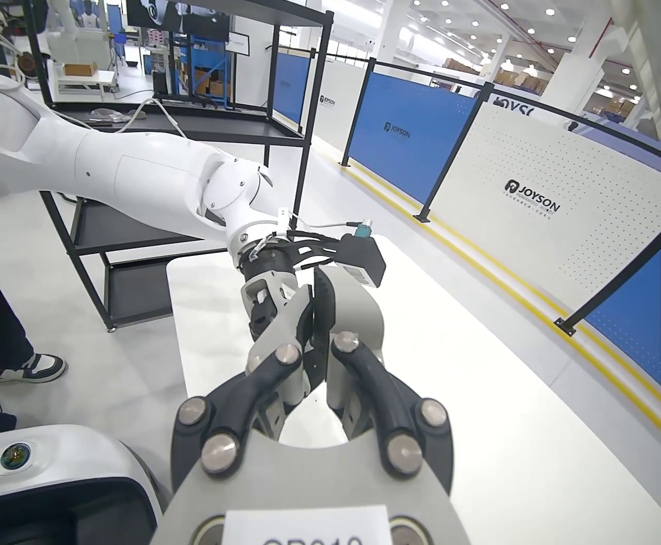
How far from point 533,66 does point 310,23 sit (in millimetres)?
3728

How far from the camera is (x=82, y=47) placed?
1976 millimetres

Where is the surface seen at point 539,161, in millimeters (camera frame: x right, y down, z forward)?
(1243, -605, 1336)

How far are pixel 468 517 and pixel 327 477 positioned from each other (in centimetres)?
38.5

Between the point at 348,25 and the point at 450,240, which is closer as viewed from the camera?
the point at 450,240

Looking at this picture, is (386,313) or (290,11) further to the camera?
(290,11)

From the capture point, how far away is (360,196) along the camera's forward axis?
2.135m

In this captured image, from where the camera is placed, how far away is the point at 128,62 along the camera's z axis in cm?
281.9

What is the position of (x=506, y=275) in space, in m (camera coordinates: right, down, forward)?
(1.240, 0.050, 1.627)

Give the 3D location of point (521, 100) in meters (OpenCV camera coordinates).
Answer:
(1.185, -0.986, 1.372)

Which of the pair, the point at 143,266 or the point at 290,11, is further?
the point at 143,266

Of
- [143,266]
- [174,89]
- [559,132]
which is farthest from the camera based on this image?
[174,89]

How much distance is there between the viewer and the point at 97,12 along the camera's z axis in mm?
2014

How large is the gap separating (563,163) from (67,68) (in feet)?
10.969

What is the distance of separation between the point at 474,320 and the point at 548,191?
4.489 ft

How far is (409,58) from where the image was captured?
323.2 cm

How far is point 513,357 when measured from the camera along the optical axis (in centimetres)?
48.0

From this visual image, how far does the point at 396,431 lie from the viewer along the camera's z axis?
0.058 m

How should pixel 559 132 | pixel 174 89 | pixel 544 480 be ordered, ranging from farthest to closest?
pixel 174 89 → pixel 559 132 → pixel 544 480

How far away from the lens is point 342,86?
227.3 centimetres

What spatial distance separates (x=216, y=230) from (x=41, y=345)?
89.7cm

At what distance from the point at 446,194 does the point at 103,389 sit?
209.5cm

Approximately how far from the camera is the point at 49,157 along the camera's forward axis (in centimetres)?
23.4
